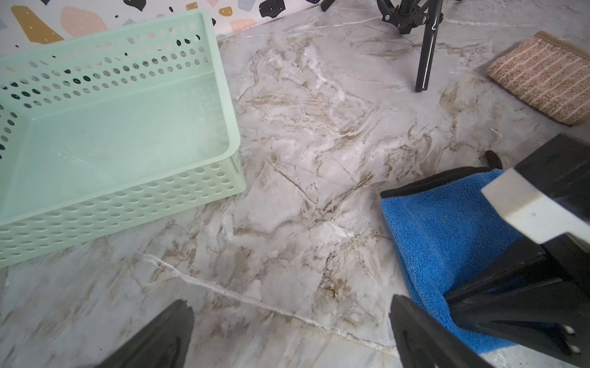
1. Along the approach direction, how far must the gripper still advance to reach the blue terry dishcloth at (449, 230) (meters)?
0.110 meters.
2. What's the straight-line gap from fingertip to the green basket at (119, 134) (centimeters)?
34.6 centimeters.
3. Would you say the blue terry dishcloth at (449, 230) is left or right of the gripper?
Right.
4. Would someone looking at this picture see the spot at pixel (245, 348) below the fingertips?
Yes.
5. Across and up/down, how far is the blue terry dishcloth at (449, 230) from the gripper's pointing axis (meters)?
Right by 0.163 meters, down by 0.043 meters.
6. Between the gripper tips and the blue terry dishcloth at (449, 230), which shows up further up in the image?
The blue terry dishcloth at (449, 230).
